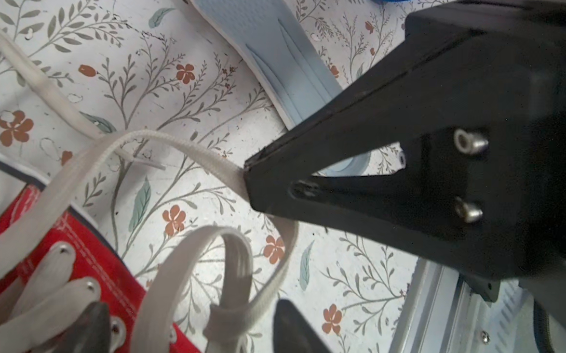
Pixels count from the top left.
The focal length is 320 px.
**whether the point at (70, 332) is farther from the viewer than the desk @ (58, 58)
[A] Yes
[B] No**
[B]

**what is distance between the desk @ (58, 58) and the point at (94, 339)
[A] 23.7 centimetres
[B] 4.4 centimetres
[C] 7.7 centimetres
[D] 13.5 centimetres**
[D]

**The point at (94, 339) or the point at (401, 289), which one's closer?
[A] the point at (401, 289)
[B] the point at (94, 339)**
[B]

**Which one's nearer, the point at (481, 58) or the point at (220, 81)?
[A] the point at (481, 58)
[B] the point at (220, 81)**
[A]

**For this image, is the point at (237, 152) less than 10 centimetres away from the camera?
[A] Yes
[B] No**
[B]

